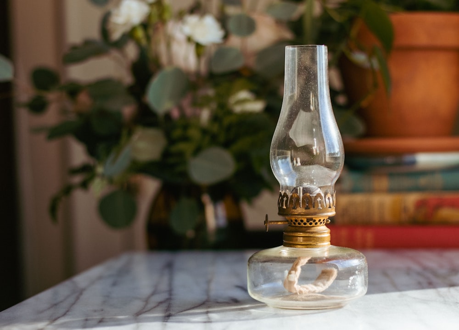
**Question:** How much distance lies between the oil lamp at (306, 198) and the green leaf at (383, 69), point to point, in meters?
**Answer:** Going straight from the oil lamp at (306, 198) to the green leaf at (383, 69) covers 0.264 m.

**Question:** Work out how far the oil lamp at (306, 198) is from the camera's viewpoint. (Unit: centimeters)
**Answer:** Measured from the camera, the oil lamp at (306, 198) is 60.4 cm away.

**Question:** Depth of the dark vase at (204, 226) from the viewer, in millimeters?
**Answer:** The distance from the camera to the dark vase at (204, 226) is 913 mm.

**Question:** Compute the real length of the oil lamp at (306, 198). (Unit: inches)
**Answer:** A ruler laid along the oil lamp at (306, 198) would read about 7.6 in.

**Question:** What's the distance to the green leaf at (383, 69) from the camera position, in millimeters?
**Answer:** The range from the camera to the green leaf at (383, 69) is 820 mm.

